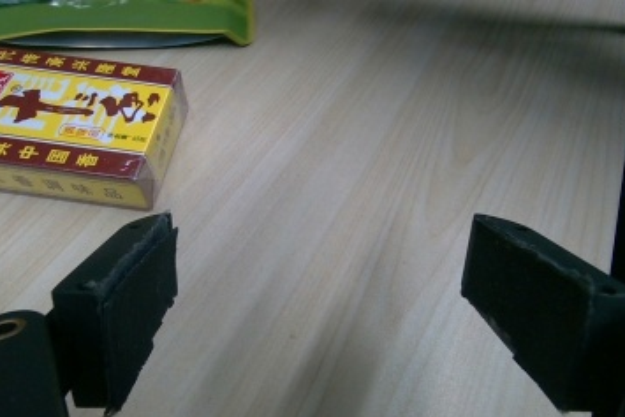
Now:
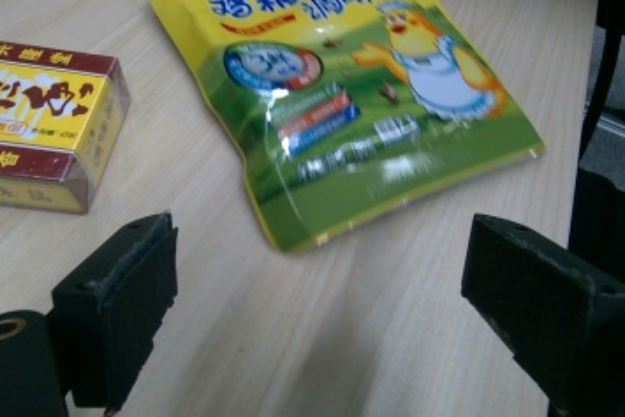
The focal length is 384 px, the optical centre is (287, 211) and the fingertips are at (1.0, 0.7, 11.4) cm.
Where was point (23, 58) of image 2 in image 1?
[99, 72]
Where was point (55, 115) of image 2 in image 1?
[127, 121]
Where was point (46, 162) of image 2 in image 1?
[121, 163]
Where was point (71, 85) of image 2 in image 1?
[140, 95]
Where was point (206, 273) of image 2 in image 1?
[259, 265]
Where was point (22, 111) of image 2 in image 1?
[99, 118]
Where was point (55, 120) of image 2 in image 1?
[127, 126]
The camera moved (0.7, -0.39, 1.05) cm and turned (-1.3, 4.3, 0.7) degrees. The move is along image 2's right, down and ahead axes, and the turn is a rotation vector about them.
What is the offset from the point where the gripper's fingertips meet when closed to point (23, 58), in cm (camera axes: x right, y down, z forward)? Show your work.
In image 1: (99, 72)
Lens distortion: small
Without the rotation = (99, 72) rotated by (1.3, -4.3, -0.7) degrees = (58, 59)
Shift in x = 58 − 23 = 35 px
Pixels from centre = 58 − 287 = -229 px
Depth = (focal length × move right − pixels from centre × move ahead) ÷ shift = (384 × 0.7 − (-229) × 1.05) ÷ 35 = (268.8 − (-240.45)) ÷ 35 = 509.25 ÷ 35 = 14.6 cm
Right of the camera = (x − centre x) × depth ÷ focal length = (23 − 287) × 14.6 ÷ 384 = -10.0 cm
Down from the camera = (y − centre y) × depth ÷ focal length = (58 − 211) × 14.6 ÷ 384 = -5.8 cm
From the fingertips = (right, down, depth) − fingertips = (-10.0, -5.8, 14.6) − (1.0, 0.7, 11.4) = (-11.0, -6.5, 3.2) cm
Would closing now pinch that exact spot? no
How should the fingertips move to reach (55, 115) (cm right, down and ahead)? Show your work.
In image 1: (127, 121)
Lens distortion: small
Without the rotation = (127, 121) rotated by (1.3, -4.3, -0.7) degrees = (90, 111)
Shift in x = 90 − 55 = 35 px
Pixels from centre = 90 − 287 = -197 px
Depth = (focal length × move right − pixels from centre × move ahead) ÷ shift = (384 × 0.7 − (-197) × 1.05) ÷ 35 = (268.8 − (-206.85)) ÷ 35 = 475.65 ÷ 35 = 13.6 cm
Right of the camera = (x − centre x) × depth ÷ focal length = (55 − 287) × 13.6 ÷ 384 = -8.2 cm
Down from the camera = (y − centre y) × depth ÷ focal length = (115 − 211) × 13.6 ÷ 384 = -3.4 cm
From the fingertips = (right, down, depth) − fingertips = (-8.2, -3.4, 13.6) − (1.0, 0.7, 11.4) = (-9.2, -4.1, 2.2) cm
Would closing now pinch that exact spot? no
